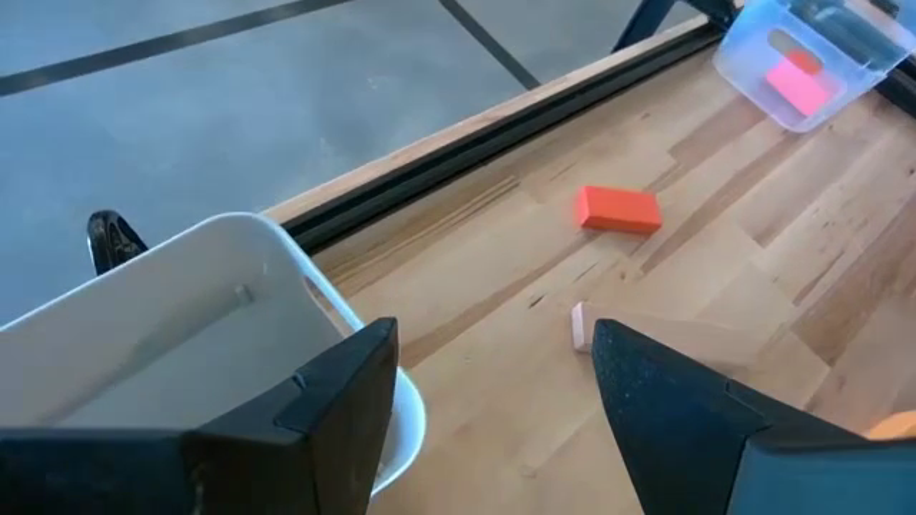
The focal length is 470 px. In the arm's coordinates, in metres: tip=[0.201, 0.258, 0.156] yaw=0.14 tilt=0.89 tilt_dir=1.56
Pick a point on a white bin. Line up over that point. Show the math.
White bin: at (202, 315)
Going straight down, the gripper lands at: (424, 451)
Error right in the image ≈ -0.128 m
Error up in the image ≈ 0.065 m
Image right, in the arm's axes = (cos(yaw), sin(yaw)) = (cos(0.14), sin(0.14)) = (0.990, 0.140)
Image up, in the arm's axes = (-sin(yaw), cos(yaw)) = (-0.140, 0.990)
Move = error right * image right + error up * image up = -0.128 * (0.990, 0.140) + 0.065 * (-0.140, 0.990) = (-0.136, 0.046) m
New position = tip + move = (0.201, 0.258) + (-0.136, 0.046) = (0.065, 0.304) m
Distance to move = sqrt((-0.136)^2 + 0.046^2) = 0.144 m
Lined up before moving (within 0.02 m)? 0.144 >= 0.02, so no
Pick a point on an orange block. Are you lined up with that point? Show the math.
Orange block: at (616, 209)
Going straight down, the gripper lands at: (424, 451)
Error right in the image ≈ 0.136 m
Error up in the image ≈ 0.172 m
Image right, in the arm's axes = (cos(yaw), sin(yaw)) = (cos(0.14), sin(0.14)) = (0.990, 0.140)
Image up, in the arm's axes = (-sin(yaw), cos(yaw)) = (-0.140, 0.990)
Move = error right * image right + error up * image up = 0.136 * (0.990, 0.140) + 0.172 * (-0.140, 0.990) = (0.111, 0.189) m
New position = tip + move = (0.201, 0.258) + (0.111, 0.189) = (0.312, 0.447) m
Distance to move = sqrt(0.111^2 + 0.189^2) = 0.219 m
Lined up (within 0.02 m)? 0.219 >= 0.02, so no
